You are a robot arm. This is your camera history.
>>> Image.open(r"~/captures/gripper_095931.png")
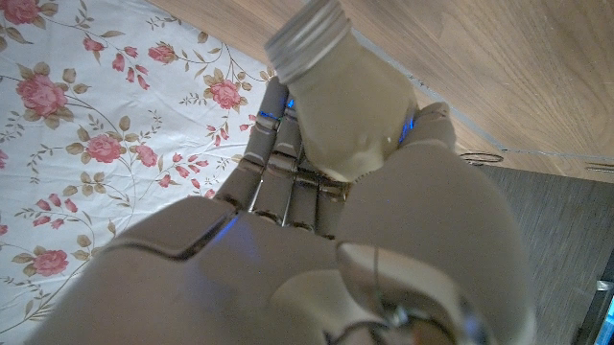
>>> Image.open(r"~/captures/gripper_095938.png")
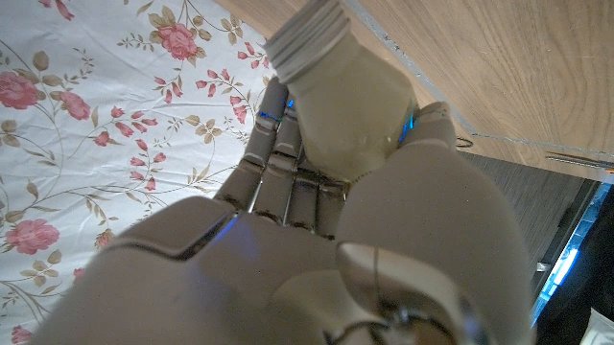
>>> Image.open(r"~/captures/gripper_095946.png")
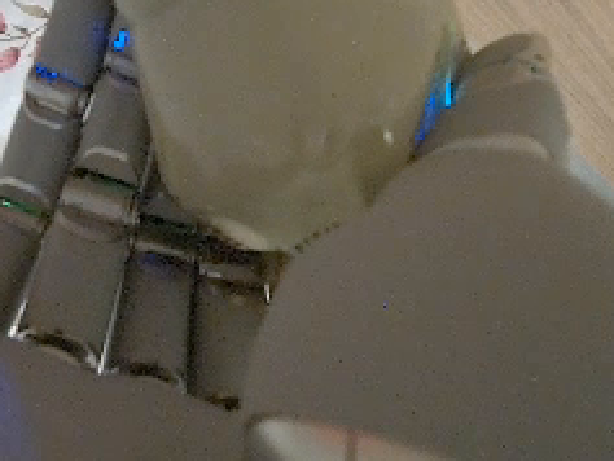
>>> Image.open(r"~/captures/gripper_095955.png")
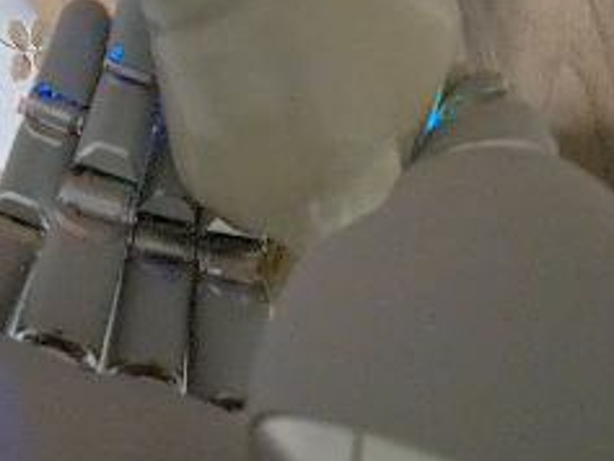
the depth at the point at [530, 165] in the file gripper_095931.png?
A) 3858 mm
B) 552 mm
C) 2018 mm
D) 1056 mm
B

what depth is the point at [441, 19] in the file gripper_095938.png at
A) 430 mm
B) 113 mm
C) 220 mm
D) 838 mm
C

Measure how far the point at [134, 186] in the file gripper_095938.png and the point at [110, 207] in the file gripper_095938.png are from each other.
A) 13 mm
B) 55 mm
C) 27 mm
B

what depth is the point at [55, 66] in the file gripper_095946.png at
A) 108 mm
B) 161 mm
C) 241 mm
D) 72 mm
A

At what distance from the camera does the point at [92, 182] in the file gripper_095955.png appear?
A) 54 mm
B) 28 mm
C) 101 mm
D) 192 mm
C

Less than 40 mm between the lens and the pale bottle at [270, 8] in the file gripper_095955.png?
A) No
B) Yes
A

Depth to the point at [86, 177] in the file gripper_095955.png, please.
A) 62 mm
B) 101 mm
B

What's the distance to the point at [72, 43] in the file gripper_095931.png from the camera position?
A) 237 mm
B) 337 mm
B

